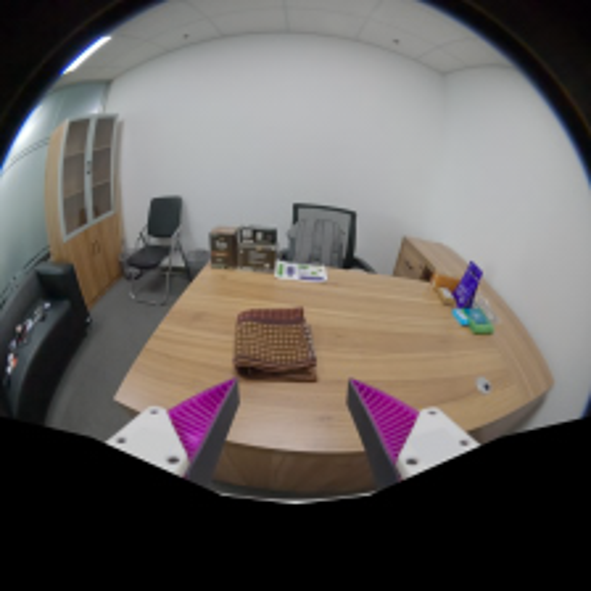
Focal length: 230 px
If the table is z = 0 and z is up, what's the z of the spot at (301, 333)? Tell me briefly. It's 0.039 m up.
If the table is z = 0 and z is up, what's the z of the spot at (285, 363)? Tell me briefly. Its height is 0.033 m.
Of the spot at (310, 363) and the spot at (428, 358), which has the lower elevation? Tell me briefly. It's the spot at (428, 358).
